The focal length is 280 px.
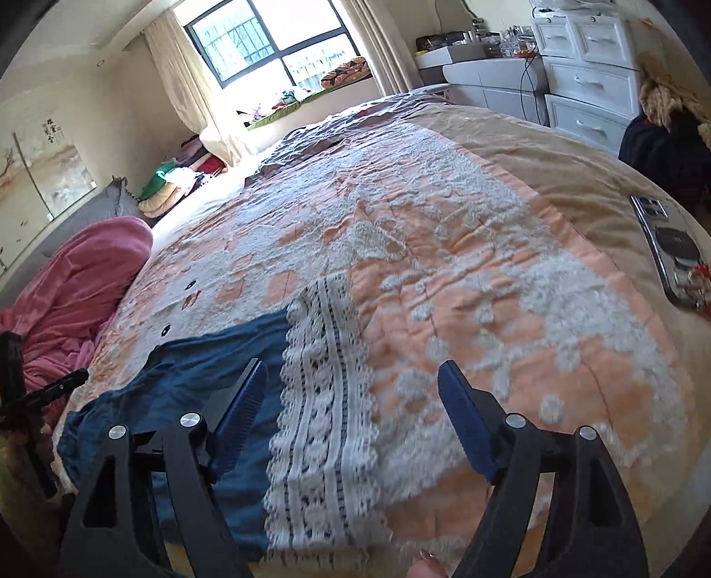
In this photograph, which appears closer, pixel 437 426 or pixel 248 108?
pixel 437 426

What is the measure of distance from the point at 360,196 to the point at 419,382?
0.956 ft

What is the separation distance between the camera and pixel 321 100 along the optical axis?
2.328 metres

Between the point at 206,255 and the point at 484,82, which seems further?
the point at 484,82

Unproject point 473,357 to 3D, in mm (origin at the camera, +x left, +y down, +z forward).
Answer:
(-72, 42, 156)

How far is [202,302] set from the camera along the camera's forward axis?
0.374 meters

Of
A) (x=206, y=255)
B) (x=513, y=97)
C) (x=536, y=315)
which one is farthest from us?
(x=513, y=97)

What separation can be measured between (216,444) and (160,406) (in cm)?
23.8

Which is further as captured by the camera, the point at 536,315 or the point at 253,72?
the point at 253,72

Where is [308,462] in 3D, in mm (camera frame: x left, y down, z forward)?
(28, 101, 138)

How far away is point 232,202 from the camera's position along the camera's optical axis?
2.606ft

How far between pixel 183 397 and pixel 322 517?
18.4 cm

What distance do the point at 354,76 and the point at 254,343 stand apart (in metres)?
2.910

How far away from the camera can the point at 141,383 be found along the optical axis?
0.831ft

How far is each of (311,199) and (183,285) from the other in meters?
0.310

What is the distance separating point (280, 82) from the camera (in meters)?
2.608

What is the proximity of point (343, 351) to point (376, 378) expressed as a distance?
0.108 ft

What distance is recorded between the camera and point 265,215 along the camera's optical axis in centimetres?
54.4

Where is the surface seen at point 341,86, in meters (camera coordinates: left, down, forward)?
(0.135, -2.024, 2.237)

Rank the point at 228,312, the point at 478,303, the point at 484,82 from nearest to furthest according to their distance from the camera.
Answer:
the point at 478,303
the point at 228,312
the point at 484,82

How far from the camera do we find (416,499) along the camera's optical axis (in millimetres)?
107

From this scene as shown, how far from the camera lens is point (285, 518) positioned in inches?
4.47

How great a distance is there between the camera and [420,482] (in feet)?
0.369
